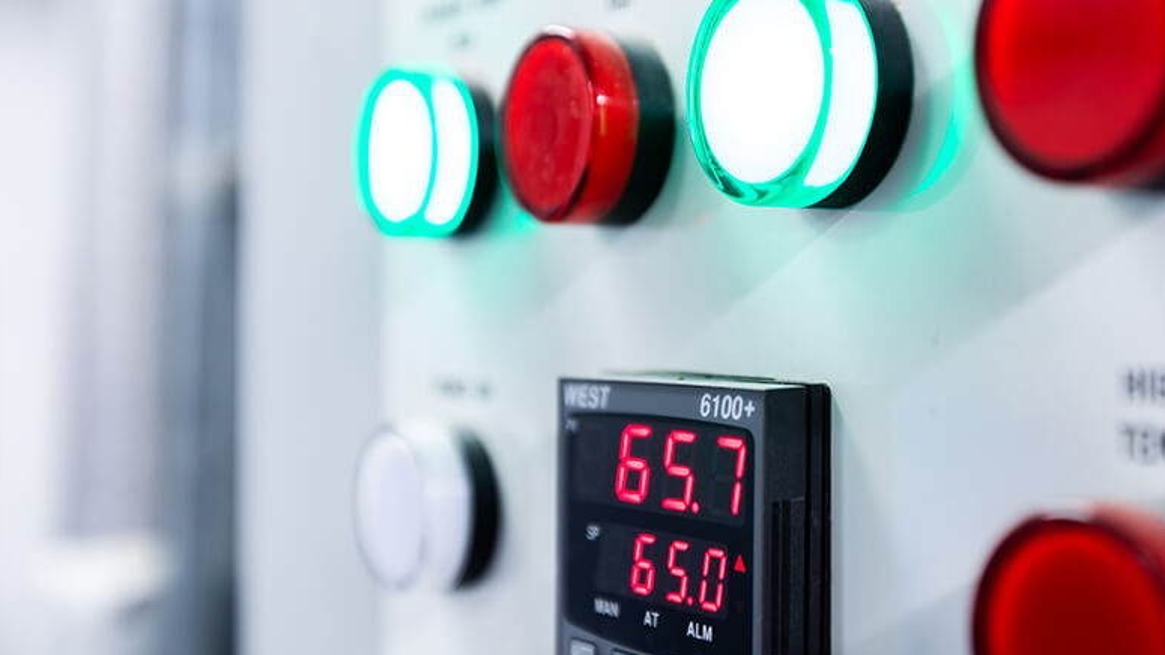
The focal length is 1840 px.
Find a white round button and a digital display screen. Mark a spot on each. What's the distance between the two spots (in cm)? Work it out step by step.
White round button: pixel (423, 507), depth ≈ 28.5 cm
Digital display screen: pixel (662, 535), depth ≈ 24.7 cm
Offset across the image ≈ 3.9 cm
Depth offset = 28.5 - 24.7 = 3.8 cm
Distance = sqrt(offset across the image^2 + depth offset^2) = sqrt(3.9^2 + 3.8^2) = 5.4 cm
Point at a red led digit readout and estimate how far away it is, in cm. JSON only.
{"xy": [681, 573], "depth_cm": 24.3}
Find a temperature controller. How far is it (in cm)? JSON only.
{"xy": [698, 565], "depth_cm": 24.1}
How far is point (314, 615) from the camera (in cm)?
34.6
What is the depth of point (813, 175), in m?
0.23
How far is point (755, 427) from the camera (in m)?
0.23
